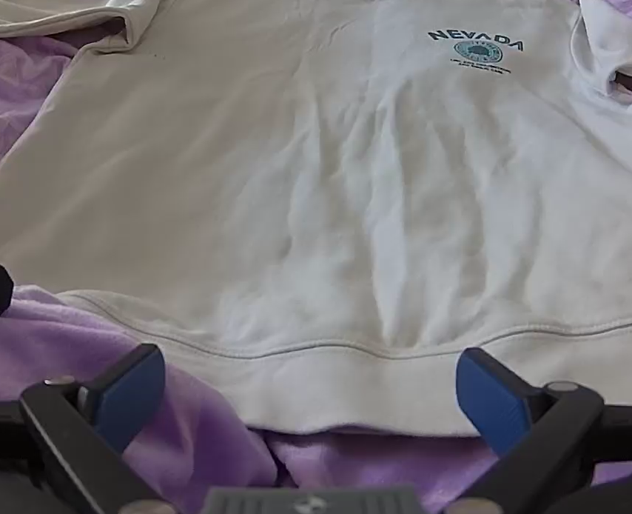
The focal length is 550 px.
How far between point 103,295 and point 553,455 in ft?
0.849

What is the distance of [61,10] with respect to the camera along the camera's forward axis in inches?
19.99

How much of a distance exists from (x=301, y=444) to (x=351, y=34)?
406 millimetres

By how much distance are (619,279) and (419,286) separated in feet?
0.332

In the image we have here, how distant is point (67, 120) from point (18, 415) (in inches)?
13.76

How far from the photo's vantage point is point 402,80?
43.7cm

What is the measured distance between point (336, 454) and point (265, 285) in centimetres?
12.3

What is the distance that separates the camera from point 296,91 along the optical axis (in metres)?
0.432

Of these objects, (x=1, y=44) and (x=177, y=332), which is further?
(x=1, y=44)

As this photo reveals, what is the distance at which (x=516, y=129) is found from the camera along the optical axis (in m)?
0.389

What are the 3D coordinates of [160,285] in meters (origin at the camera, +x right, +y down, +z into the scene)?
(-0.091, 0.017, 0.316)

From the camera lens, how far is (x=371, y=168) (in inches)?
14.32

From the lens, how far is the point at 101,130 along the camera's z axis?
1.261 feet

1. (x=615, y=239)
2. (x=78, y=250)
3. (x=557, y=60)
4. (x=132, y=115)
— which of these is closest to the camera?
(x=615, y=239)

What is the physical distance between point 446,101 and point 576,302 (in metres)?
0.229

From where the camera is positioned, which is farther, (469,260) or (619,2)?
(619,2)

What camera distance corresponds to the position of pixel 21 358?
0.417 feet

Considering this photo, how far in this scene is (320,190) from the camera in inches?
13.99

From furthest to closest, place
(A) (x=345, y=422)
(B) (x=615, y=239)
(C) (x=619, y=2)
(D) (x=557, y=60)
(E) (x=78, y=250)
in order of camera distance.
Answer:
(C) (x=619, y=2) → (D) (x=557, y=60) → (E) (x=78, y=250) → (B) (x=615, y=239) → (A) (x=345, y=422)

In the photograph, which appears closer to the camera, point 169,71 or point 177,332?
point 177,332

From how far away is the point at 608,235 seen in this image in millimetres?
266

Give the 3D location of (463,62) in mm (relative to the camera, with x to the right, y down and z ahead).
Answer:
(133, -172, 462)

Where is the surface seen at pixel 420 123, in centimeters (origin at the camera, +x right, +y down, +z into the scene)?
(7.7, -9.7, 39.4)
